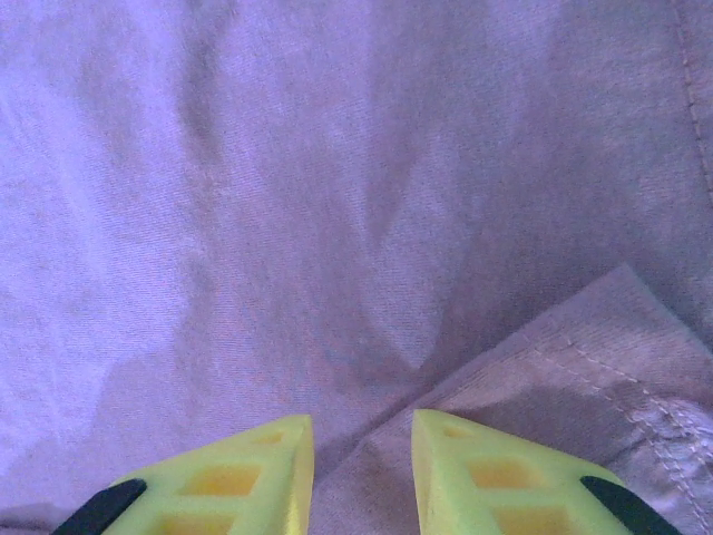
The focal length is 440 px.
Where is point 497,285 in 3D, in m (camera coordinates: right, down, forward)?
(0.028, 0.004, 0.089)

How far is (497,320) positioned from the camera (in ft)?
0.296

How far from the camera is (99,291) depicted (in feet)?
0.436

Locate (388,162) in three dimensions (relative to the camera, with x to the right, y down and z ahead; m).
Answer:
(0.006, -0.023, 0.093)

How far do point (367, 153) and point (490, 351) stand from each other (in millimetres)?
50

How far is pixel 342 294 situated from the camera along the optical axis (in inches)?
4.03

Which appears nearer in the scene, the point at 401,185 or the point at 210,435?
the point at 401,185

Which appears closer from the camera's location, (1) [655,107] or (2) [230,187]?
(1) [655,107]

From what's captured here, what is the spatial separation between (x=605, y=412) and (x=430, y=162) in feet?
0.200

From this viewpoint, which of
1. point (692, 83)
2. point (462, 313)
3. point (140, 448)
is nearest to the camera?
point (692, 83)

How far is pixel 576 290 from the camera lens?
8.3 centimetres

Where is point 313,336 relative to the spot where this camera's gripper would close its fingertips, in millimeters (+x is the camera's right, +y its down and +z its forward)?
(-12, -19, 14)

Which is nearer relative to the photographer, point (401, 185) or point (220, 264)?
point (401, 185)

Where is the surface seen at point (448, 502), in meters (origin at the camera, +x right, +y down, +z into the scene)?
(0.013, 0.033, 0.060)

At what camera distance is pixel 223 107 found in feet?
0.345

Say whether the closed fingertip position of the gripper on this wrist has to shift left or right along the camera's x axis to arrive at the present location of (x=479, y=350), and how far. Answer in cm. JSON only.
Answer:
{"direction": "right", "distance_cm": 2.5}

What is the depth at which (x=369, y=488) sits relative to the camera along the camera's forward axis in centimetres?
10.9

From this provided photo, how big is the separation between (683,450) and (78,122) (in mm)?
167

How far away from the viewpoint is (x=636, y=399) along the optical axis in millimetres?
83

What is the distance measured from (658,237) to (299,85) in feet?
0.257

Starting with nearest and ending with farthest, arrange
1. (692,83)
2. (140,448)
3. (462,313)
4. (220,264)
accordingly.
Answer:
(692,83)
(462,313)
(220,264)
(140,448)

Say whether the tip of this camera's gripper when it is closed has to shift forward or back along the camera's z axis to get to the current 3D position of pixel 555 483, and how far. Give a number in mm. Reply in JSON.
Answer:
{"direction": "back", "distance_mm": 32}

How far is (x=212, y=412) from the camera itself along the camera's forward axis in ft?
0.408

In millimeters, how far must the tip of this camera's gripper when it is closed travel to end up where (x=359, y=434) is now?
15

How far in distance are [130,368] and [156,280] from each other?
0.032m

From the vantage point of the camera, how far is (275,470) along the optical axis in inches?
2.63

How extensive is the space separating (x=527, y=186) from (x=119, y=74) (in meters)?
0.108
